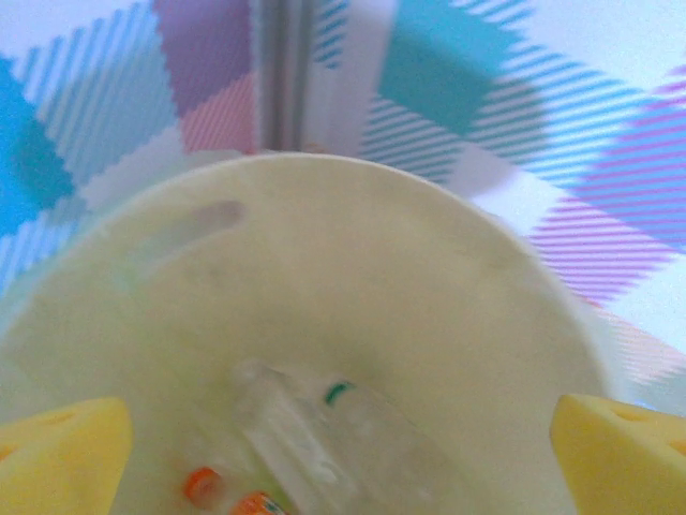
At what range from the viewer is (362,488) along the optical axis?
34.1 cm

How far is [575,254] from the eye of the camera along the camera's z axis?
1.161 feet

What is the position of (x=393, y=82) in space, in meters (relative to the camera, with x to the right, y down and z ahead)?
(0.046, -0.142, 0.338)

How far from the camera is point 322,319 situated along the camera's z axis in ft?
1.198

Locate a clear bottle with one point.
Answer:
(311, 441)

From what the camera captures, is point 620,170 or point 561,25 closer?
point 561,25

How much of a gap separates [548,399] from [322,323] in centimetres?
20.1

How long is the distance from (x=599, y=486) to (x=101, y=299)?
0.208 m

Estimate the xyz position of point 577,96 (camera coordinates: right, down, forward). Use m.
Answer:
(0.156, -0.106, 0.271)

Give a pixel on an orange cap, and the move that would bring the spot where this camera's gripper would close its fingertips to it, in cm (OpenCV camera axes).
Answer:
[200,486], offset (-11.6, 15.7, 26.0)

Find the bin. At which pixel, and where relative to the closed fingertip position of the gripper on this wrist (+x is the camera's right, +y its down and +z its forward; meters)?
[504,279], offset (0.093, -0.024, 0.141)

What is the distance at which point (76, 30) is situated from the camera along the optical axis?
20.9 centimetres

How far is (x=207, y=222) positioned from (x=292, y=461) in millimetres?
235

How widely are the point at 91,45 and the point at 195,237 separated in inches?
4.49

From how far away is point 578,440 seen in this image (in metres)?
0.084

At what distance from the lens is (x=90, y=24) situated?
0.699 ft

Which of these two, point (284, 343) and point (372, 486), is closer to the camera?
point (372, 486)

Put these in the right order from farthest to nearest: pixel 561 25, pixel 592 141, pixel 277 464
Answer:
pixel 277 464, pixel 592 141, pixel 561 25

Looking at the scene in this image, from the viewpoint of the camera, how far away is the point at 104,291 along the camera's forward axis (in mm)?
204

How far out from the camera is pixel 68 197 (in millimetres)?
259
